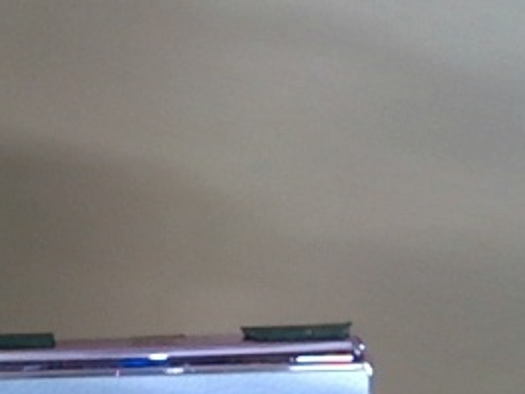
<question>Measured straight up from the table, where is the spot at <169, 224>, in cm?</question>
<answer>0.0 cm</answer>
